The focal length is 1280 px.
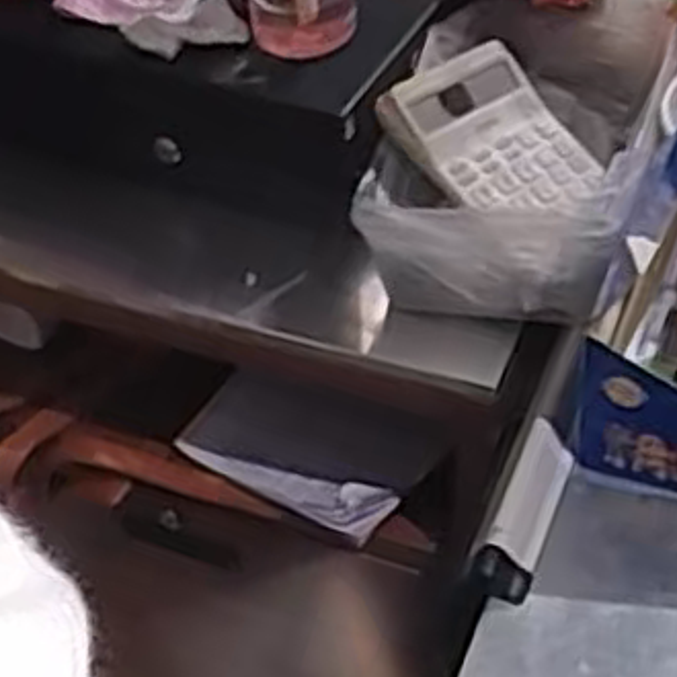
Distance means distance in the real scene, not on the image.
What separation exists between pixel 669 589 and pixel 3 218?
62.3 cm

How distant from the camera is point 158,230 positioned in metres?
0.995

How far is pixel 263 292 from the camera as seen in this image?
908mm

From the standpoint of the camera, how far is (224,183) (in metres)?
0.945

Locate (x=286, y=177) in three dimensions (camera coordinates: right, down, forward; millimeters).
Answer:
(-38, -115, 910)

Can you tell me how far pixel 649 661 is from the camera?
2.205 feet

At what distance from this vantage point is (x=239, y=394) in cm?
98.7

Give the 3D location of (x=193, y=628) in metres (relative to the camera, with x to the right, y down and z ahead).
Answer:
(-0.133, 0.265, 1.176)

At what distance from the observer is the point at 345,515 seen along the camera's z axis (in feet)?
3.128

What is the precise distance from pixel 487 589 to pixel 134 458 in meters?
0.394

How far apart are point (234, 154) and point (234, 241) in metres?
0.072

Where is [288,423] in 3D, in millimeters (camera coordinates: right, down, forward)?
(-39, 64, 974)

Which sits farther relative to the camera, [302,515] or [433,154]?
[302,515]

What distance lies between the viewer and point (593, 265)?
0.773 m

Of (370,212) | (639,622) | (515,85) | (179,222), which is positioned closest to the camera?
(639,622)

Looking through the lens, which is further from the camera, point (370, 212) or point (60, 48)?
point (60, 48)

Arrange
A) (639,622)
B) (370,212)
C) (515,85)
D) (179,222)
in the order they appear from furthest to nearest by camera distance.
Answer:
(179,222) > (515,85) > (370,212) > (639,622)

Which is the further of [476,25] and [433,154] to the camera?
[476,25]

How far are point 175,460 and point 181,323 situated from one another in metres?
0.161

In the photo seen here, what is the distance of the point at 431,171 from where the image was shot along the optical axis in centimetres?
84.4

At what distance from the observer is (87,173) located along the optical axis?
1031 millimetres

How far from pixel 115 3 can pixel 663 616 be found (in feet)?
1.952
